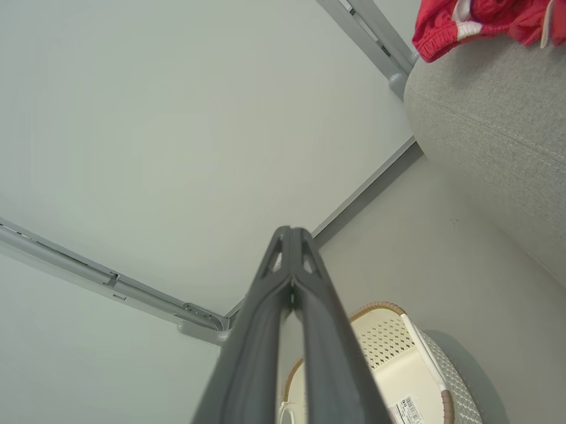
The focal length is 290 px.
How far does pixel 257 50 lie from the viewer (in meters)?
0.641

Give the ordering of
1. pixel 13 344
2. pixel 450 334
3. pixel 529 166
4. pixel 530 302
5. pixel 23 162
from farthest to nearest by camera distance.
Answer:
pixel 23 162 → pixel 13 344 → pixel 450 334 → pixel 530 302 → pixel 529 166

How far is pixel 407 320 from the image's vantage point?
40.7 cm

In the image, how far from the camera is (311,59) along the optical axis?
659 millimetres

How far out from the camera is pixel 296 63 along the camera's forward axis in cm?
66.0

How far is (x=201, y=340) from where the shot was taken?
0.941m

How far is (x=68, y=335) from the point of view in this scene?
0.697 meters

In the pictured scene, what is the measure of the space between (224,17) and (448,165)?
540mm

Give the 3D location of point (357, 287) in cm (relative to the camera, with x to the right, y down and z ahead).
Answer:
(19.3, 19.7, 74.8)

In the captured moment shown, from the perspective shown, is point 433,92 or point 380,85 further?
point 380,85

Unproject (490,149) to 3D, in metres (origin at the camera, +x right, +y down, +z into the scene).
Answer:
(0.196, -0.059, 0.269)

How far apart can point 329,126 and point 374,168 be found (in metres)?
0.182

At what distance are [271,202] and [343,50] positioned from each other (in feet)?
1.407

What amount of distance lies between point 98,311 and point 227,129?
0.612 m

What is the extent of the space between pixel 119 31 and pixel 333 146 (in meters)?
0.554

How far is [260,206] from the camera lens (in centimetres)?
85.0

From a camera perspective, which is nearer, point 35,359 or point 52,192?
point 35,359

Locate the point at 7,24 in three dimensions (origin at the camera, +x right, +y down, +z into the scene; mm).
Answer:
(-576, -394, 563)

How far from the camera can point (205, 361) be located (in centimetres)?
89.9

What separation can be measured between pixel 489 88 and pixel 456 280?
398 millimetres

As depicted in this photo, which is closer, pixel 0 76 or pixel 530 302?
pixel 530 302

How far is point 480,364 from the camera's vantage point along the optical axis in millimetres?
447

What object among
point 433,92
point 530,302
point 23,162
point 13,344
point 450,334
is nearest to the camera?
point 433,92
